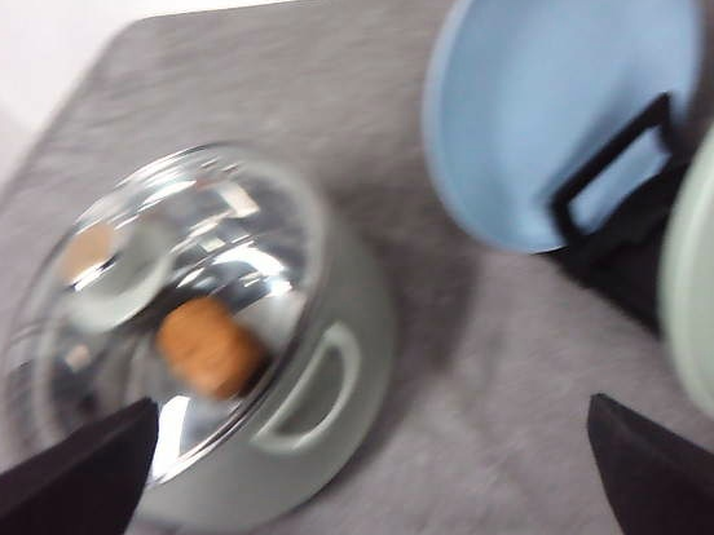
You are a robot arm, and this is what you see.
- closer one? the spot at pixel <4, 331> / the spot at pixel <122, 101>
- The spot at pixel <4, 331> sits closer.
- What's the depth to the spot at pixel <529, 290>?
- Roughly 42.3 cm.
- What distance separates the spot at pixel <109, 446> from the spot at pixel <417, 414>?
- approx 33.7 cm
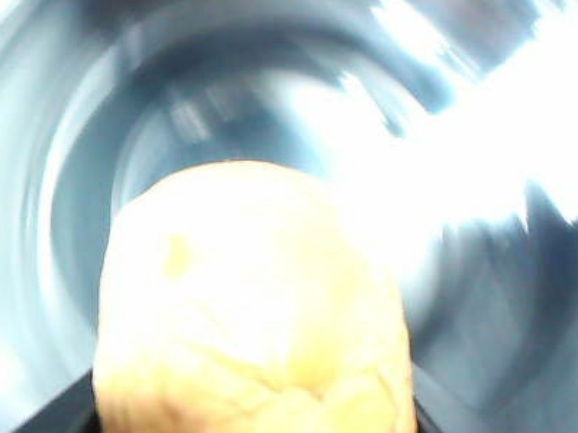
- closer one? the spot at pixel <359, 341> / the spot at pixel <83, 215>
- The spot at pixel <359, 341> sits closer.
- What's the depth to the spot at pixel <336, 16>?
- Roughly 26.3 cm.
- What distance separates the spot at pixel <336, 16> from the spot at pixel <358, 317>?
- approx 18.9 cm
